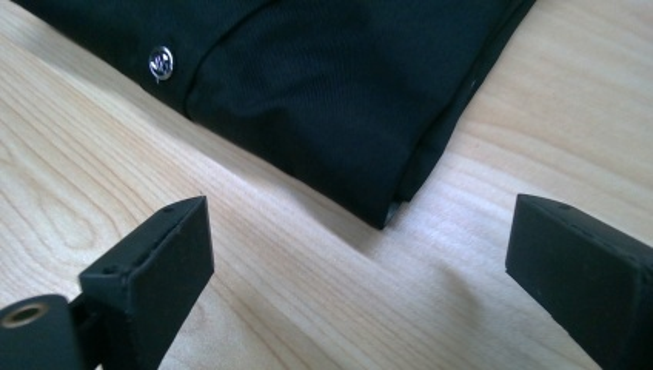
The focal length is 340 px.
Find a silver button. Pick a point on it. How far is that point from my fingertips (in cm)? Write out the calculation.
Where the fingertips would meet: pixel (352, 204), depth ≈ 11.2 cm
Silver button: pixel (160, 62), depth ≈ 12.2 cm
Forward = object depth − fingertip depth = 12.2 − 11.2 = 1.0 cm
Right of the fingertips ≈ -6.9 cm
Down from the fingertips ≈ -5.2 cm
Straight-line distance = √(forward² + right² + down²) = √(1.0² + (-6.9)² + (-5.2)²) = 8.7 cm
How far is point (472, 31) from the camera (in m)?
0.138
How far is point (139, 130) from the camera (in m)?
0.139
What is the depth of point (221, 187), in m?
0.127
